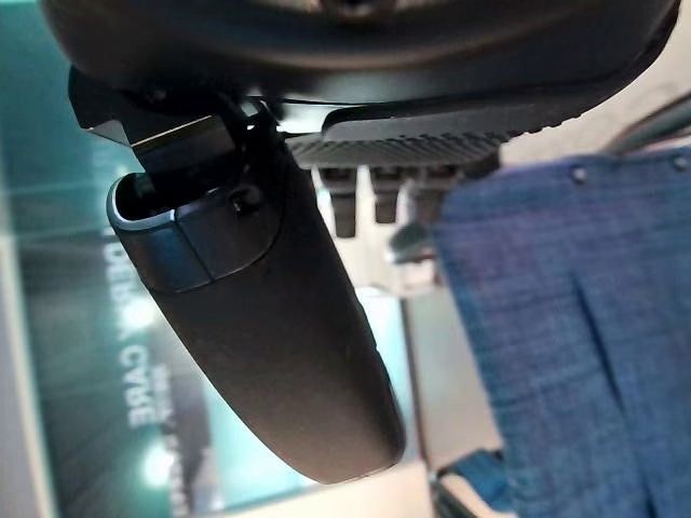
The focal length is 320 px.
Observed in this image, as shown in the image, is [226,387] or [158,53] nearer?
[158,53]

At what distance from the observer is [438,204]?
0.160 meters

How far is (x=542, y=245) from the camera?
0.245 metres

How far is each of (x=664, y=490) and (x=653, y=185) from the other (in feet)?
0.770

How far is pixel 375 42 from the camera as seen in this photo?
0.042 meters

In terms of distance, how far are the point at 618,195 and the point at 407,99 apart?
0.308m

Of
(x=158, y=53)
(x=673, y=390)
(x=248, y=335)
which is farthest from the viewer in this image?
(x=673, y=390)

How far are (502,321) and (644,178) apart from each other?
19.4cm

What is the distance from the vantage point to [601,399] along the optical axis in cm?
21.3

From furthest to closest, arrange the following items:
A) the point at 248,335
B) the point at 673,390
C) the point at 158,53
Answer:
the point at 673,390
the point at 248,335
the point at 158,53

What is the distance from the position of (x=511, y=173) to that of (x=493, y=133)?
0.224 m

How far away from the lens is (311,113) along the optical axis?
0.056 m

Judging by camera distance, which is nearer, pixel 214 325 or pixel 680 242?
pixel 214 325

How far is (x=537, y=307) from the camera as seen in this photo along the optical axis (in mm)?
229

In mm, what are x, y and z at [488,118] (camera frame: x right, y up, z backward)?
(25, 26, -56)

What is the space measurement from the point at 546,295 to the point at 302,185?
0.232 meters

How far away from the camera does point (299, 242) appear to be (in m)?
0.061

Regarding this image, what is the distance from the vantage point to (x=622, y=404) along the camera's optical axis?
21.4cm

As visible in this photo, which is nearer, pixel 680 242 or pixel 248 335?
pixel 248 335

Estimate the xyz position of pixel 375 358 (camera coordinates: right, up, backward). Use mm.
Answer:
(8, -22, -80)

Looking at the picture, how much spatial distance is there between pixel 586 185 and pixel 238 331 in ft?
1.021

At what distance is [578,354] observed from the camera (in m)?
0.221

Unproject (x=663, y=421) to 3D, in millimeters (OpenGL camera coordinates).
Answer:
(219, -105, -217)
